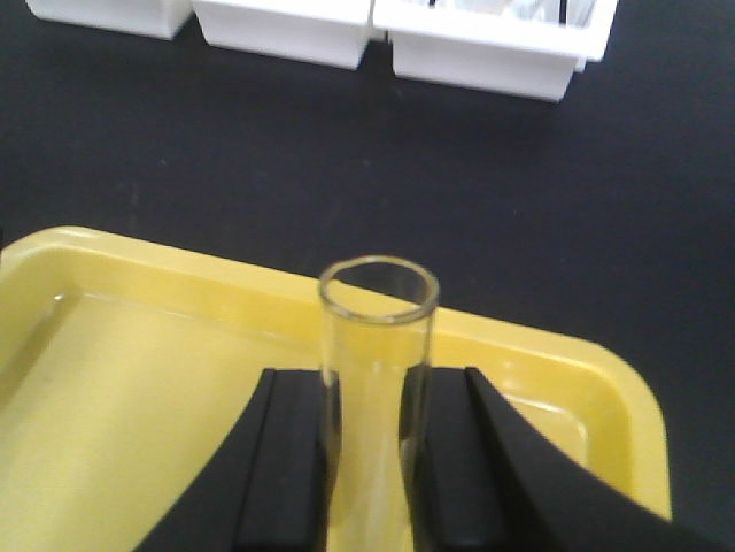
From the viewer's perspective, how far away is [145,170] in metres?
0.394

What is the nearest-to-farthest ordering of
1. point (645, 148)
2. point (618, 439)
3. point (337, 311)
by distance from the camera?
point (337, 311) → point (618, 439) → point (645, 148)

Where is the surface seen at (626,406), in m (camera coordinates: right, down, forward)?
(0.117, 0.067, 0.259)

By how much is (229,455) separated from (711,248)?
360 millimetres

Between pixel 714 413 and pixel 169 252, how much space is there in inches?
11.58

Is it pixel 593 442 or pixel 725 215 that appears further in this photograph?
pixel 725 215

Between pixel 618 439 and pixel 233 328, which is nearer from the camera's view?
pixel 618 439

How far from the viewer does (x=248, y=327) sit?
30.3 cm

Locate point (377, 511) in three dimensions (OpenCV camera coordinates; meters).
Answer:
(0.002, 0.049, 0.112)

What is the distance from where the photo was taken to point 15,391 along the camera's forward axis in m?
0.293

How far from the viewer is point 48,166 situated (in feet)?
1.302

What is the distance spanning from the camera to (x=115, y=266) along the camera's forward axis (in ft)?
0.998

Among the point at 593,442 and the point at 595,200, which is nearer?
the point at 593,442

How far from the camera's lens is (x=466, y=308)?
0.324m

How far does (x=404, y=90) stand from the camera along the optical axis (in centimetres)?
45.3

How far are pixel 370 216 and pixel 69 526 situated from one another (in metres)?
0.229

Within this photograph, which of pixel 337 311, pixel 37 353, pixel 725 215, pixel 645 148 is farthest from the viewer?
pixel 645 148

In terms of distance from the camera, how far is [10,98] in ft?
1.456

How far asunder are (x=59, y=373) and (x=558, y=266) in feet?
0.938

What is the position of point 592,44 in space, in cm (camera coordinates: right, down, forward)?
(14.8, -14.2, 37.5)

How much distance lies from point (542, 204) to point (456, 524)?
0.327 meters

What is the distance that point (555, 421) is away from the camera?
276 mm

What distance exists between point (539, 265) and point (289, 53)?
263mm
